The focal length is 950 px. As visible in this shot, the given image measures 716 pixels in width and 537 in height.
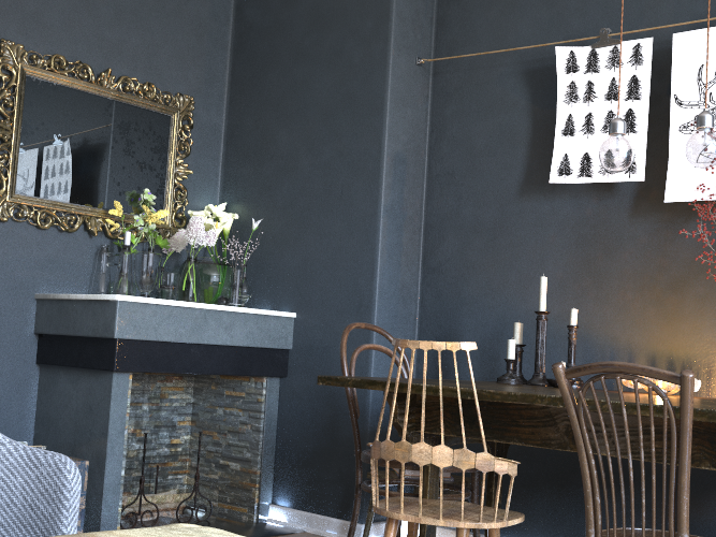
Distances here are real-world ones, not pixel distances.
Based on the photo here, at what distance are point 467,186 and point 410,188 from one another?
10.3 inches

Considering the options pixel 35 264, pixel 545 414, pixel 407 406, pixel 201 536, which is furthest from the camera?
pixel 35 264

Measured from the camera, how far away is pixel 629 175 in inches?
144

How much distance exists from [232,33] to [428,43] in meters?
1.14

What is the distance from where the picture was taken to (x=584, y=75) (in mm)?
3824

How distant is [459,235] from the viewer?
14.0 feet

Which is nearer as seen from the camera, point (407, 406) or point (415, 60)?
point (407, 406)

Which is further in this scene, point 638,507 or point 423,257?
point 423,257

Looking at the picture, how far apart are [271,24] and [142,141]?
899 millimetres

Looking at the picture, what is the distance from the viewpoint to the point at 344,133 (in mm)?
4378

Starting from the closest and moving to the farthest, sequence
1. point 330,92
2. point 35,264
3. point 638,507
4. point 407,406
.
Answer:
1. point 407,406
2. point 638,507
3. point 35,264
4. point 330,92

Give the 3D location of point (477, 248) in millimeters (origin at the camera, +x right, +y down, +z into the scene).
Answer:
(523, -87, 4190)

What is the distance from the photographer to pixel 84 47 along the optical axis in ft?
14.2

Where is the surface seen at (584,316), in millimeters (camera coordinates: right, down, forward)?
(903, 191, 3814)

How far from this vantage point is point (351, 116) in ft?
14.3

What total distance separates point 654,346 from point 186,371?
189 cm

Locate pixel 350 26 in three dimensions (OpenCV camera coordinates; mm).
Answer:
(-35, -1124, 4421)

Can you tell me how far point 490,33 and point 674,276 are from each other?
1.41 m

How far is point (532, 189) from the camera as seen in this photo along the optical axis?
403cm

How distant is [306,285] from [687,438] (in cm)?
259

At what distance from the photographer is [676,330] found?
3.56 m

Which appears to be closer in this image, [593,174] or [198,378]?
[593,174]

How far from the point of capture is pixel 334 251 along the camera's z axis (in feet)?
14.2
